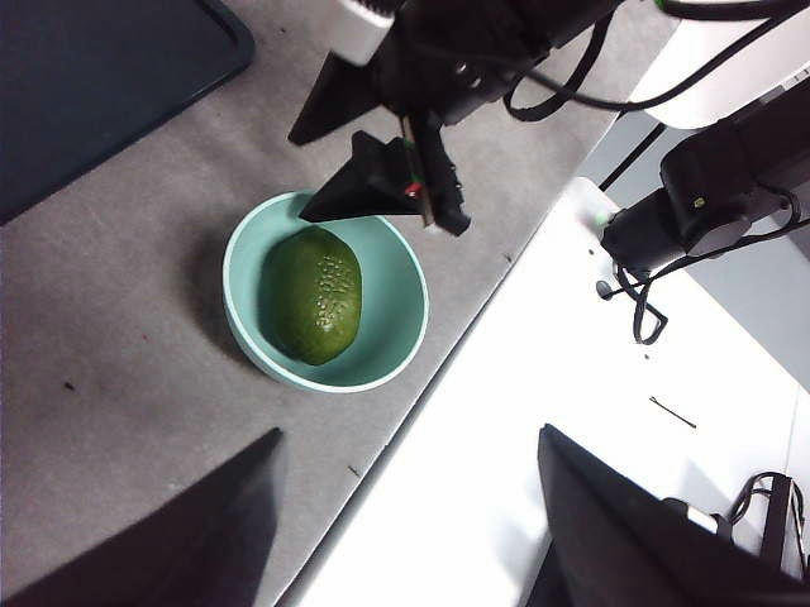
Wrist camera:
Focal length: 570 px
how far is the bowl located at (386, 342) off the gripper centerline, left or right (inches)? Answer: Around 0.7 in left.
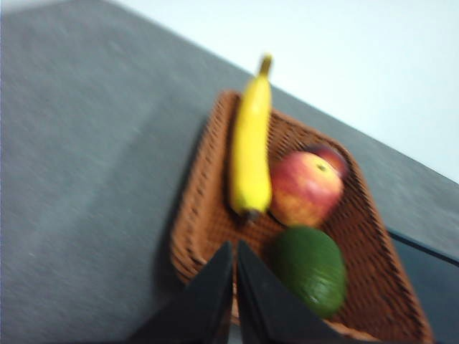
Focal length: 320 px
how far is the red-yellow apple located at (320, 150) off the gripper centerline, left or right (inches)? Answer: Around 3.7 in right.
